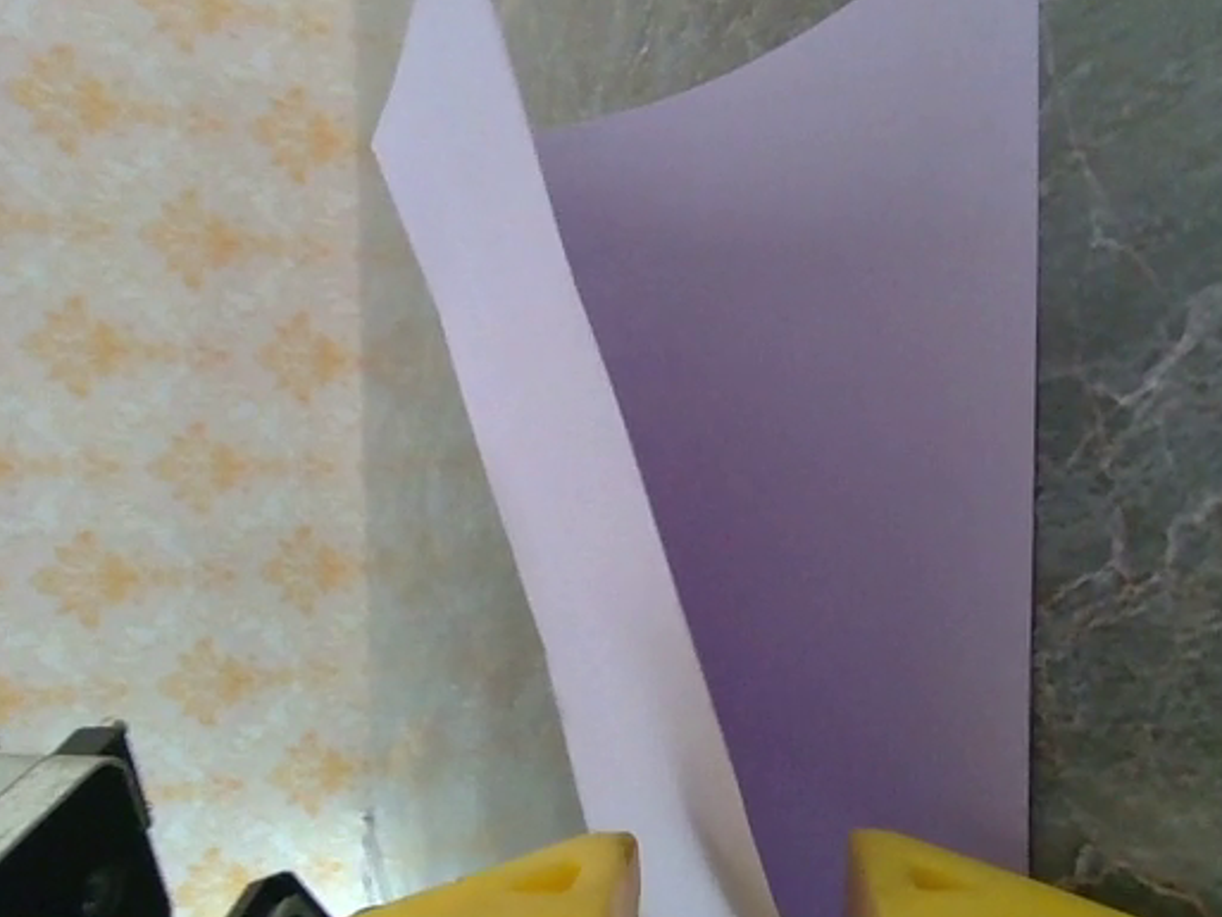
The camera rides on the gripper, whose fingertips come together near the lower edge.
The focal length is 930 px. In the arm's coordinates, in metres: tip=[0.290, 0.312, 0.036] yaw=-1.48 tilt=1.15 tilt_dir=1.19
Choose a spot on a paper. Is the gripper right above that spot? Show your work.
Paper: at (799, 236)
Going straight down, the gripper lands at: (910, 843)
Offset right in the picture ≈ -0.020 m
Offset up in the picture ≈ 0.070 m
Picture right, in the arm's axes = (cos(yaw), sin(yaw)) = (cos(-1.48), sin(-1.48)) = (0.091, -0.996)
Picture up, in the arm's axes = (-sin(yaw), cos(yaw)) = (0.996, 0.091)
Move = offset right × picture right + offset up × picture up = -0.020 × (0.091, -0.996) + 0.070 × (0.996, 0.091) = (0.068, 0.026) m
Goal = tip + move = (0.290, 0.312) + (0.068, 0.026) = (0.358, 0.338) m
Distance to move = √(0.068² + 0.026²) = 0.073 m
Lined up (within 0.02 m)? 0.073 ≥ 0.02, so no
